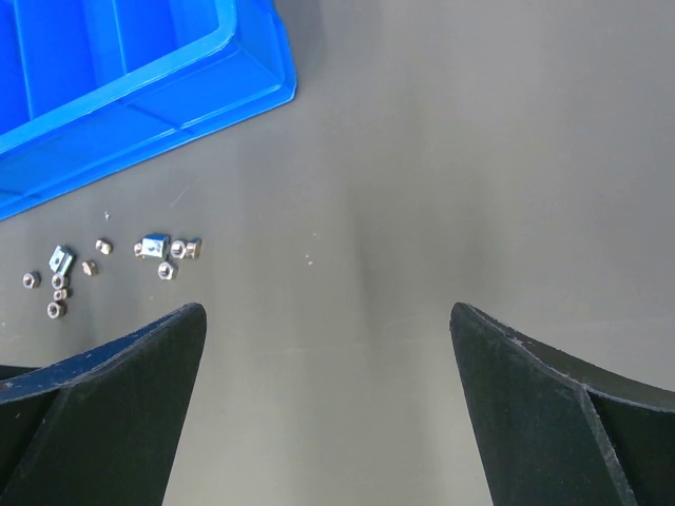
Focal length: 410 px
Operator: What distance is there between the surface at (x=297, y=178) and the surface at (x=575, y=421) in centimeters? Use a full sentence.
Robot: A string stretched from the surface at (x=297, y=178) to the surface at (x=575, y=421) would measure 23.0 cm.
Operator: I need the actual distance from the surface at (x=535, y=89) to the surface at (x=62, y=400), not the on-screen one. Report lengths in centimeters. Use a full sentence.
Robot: From the surface at (x=535, y=89) to the surface at (x=62, y=400) it is 25.2 cm.
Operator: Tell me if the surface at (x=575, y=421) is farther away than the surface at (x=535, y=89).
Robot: No.
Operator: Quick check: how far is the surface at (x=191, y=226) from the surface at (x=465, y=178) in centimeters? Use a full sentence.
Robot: The real-world distance between the surface at (x=191, y=226) and the surface at (x=465, y=178) is approximately 19.5 cm.
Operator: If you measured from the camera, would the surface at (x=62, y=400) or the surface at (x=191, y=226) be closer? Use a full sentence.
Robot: Checking the surface at (x=62, y=400) against the surface at (x=191, y=226), the one with less depth is the surface at (x=62, y=400).
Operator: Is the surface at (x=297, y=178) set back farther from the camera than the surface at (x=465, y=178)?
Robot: Yes.
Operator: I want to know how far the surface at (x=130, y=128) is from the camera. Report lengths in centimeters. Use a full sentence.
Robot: Measured from the camera, the surface at (x=130, y=128) is 26.4 cm away.
